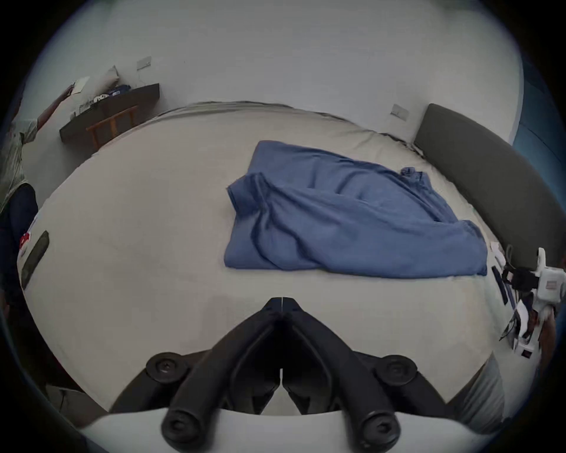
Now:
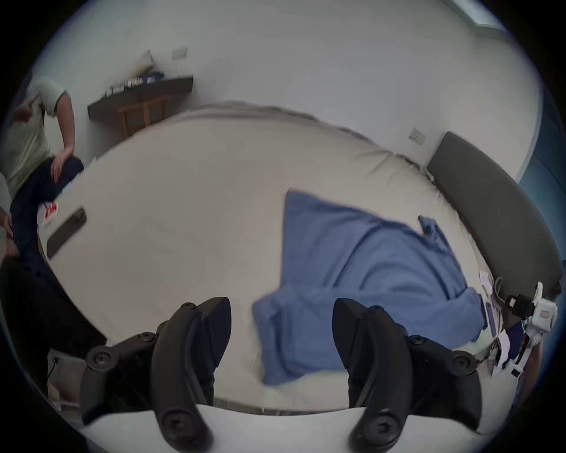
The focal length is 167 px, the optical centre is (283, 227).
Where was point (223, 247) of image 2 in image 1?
[166, 255]
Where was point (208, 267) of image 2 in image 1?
[148, 285]
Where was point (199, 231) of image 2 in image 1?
[142, 239]
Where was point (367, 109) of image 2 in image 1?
[342, 89]
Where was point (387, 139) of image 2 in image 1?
[368, 118]
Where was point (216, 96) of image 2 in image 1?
[185, 99]
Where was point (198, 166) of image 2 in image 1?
[153, 165]
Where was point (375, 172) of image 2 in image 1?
[361, 149]
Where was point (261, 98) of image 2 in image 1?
[231, 94]
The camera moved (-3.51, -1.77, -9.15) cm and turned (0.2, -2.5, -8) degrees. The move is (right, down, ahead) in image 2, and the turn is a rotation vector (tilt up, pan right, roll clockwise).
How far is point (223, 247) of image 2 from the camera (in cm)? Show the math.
Same point in image 1: (166, 255)
Lens distortion: too large to triangulate
Depth: about 26.5 cm
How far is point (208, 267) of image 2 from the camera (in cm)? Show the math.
Same point in image 1: (148, 285)
Lens distortion: too large to triangulate
Depth: about 23.5 cm
